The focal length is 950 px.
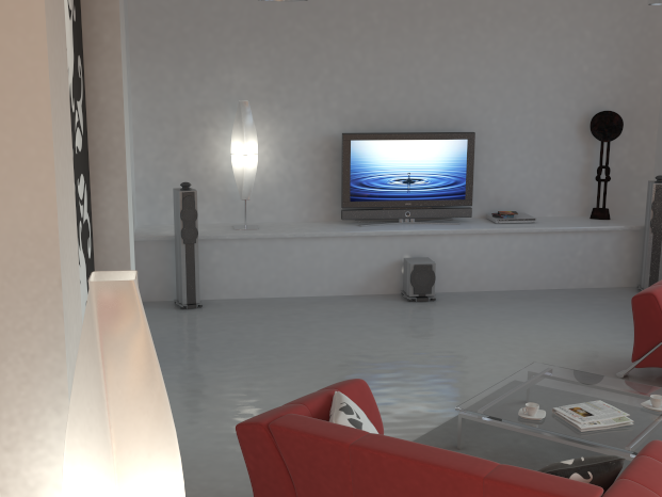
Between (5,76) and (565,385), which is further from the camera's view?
(565,385)

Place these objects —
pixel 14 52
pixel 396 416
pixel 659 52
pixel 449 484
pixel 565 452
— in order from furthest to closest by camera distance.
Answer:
pixel 659 52 > pixel 396 416 > pixel 565 452 > pixel 449 484 > pixel 14 52

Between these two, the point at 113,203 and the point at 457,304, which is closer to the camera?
the point at 113,203

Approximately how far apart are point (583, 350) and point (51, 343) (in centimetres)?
588

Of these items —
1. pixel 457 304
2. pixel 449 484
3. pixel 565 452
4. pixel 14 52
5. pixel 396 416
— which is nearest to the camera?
pixel 14 52

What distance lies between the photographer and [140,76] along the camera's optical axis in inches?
365

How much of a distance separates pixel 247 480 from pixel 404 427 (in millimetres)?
1234

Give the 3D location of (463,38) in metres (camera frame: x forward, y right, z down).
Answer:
(9.68, 1.34, -2.12)

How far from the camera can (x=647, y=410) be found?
554 cm

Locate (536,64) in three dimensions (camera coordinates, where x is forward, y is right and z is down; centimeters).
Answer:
(985, 212, -189)

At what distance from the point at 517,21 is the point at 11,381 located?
8165 mm

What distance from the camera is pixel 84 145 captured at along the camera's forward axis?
499 centimetres

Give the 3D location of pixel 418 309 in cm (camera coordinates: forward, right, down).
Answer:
(887, 82, 58)

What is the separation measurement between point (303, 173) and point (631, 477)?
6430 mm

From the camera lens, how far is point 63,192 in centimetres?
258

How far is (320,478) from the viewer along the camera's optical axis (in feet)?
13.3

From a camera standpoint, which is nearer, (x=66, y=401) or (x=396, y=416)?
(x=66, y=401)

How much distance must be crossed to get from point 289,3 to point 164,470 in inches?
300

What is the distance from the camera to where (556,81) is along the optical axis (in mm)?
9917

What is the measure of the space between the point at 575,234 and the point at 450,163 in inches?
57.1

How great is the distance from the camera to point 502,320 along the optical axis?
852 cm

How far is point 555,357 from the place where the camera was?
746 cm

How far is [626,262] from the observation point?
9.78 metres
